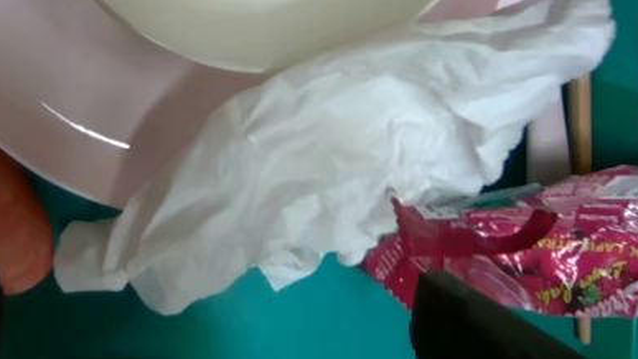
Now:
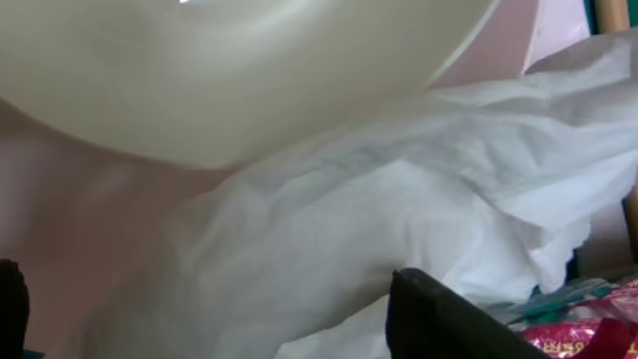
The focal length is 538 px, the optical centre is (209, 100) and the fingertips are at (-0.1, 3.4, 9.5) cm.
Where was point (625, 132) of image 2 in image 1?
[535, 58]
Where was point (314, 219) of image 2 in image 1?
[327, 107]
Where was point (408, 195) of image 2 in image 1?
[392, 100]
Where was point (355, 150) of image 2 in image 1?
[356, 61]
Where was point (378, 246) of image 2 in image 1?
[369, 127]
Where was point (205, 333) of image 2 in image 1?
[249, 179]
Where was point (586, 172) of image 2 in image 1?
[515, 88]
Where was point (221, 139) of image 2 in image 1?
[262, 51]
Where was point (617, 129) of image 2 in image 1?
[530, 55]
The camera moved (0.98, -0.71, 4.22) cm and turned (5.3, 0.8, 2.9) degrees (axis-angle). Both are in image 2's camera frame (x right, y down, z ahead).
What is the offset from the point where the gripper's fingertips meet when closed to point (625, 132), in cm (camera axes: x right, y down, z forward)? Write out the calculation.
Match in image 1: (535, 58)
Lens distortion: small
With the camera's turn undone = (535, 58) rotated by (-5.3, -0.8, -2.9) degrees = (522, 92)
Parallax in x = 522 - 625 = -103 px
Pixels from centre = 522 - 209 = 313 px
Depth = (focal length × move right - pixels from centre × move ahead) / parallax = (538 × 0.98 - 313 × 4.22) / (-103) = (527.24 - 1320.86) / (-103) = -793.62 / (-103) = 7.7 cm
Right of the camera = (x - centre x) × depth / focal length = (625 - 209) × 7.7 / 538 = 6.0 cm
Down from the camera = (y - centre y) × depth / focal length = (132 - 100) × 7.7 / 538 = 0.5 cm
Offset = (right, down, depth) - fingertips = (6.0, 0.5, 7.7) - (-0.1, 3.4, 9.5) = (6.1, -2.9, -1.8) cm
Would closing now pinch that exact spot? no
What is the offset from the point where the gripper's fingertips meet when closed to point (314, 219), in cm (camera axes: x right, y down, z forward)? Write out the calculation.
Match in image 1: (327, 107)
Lens distortion: small
With the camera's turn undone = (327, 107) rotated by (-5.3, -0.8, -2.9) degrees = (321, 151)
Parallax in y = 151 - 219 = -68 px
Pixels from centre = 151 - 100 = 51 px
Depth = (focal length × move down - pixels from centre × move ahead) / parallax = (538 × (-0.71) - 51 × 4.22) / (-68) = (-381.98 - 215.22) / (-68) = -597.2 / (-68) = 8.8 cm
Right of the camera = (x - centre x) × depth / focal length = (314 - 209) × 8.8 / 538 = 1.7 cm
Down from the camera = (y - centre y) × depth / focal length = (219 - 100) × 8.8 / 538 = 1.9 cm
Offset = (right, down, depth) - fingertips = (1.7, 1.9, 8.8) - (-0.1, 3.4, 9.5) = (1.8, -1.5, -0.7) cm
Would closing now pinch that exact spot? maybe
